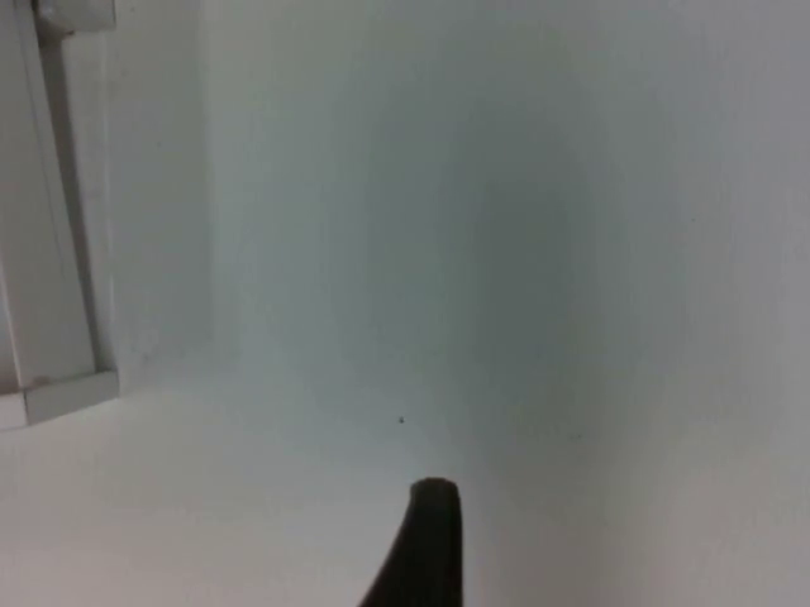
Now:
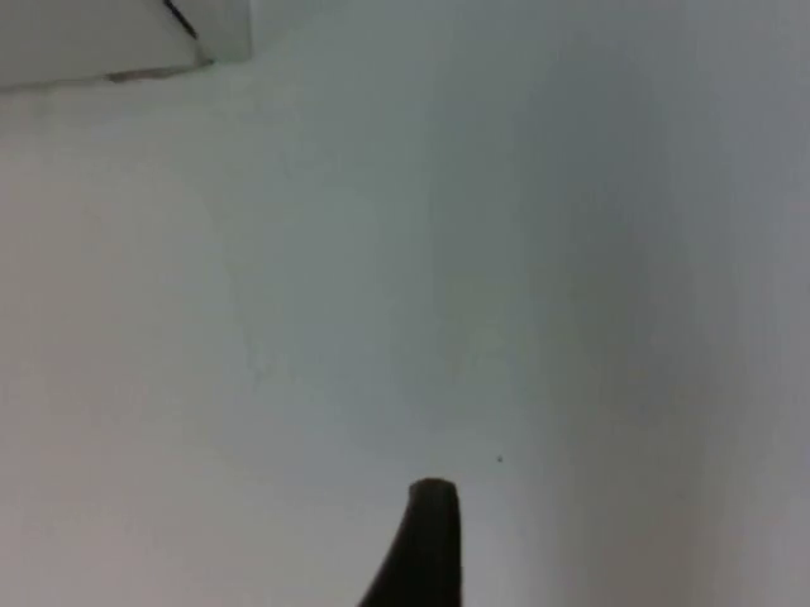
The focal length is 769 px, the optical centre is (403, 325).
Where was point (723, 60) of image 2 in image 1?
out of view
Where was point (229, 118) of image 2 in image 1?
[89, 89]
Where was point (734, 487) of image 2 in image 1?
[633, 426]
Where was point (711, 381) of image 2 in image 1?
[604, 323]
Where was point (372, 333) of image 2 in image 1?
[264, 305]
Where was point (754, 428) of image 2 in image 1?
[649, 366]
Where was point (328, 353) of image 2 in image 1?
[219, 330]
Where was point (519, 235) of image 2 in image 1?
[406, 192]
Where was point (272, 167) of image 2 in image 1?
[141, 138]
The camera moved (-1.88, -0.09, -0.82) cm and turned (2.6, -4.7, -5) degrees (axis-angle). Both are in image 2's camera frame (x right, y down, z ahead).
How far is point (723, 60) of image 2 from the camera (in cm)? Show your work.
Same point in image 1: out of view, so can't triangulate
Depth: about 34.2 cm
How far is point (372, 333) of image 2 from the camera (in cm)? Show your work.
Same point in image 1: (264, 305)
Lens distortion: small
With the camera's turn undone = (264, 305) rotated by (-2.6, 4.7, 5) degrees = (329, 331)
Disparity in x = 329 - 372 = -43 px
Pixels from centre = 329 - 403 = -74 px
Depth = (focal length * move right - pixels from centre * move ahead) / disparity = (769 * (-1.88) - (-74) * (-0.82)) / (-43) = (-1445.72 - 60.68) / (-43) = -1506.4 / (-43) = 35.0 cm
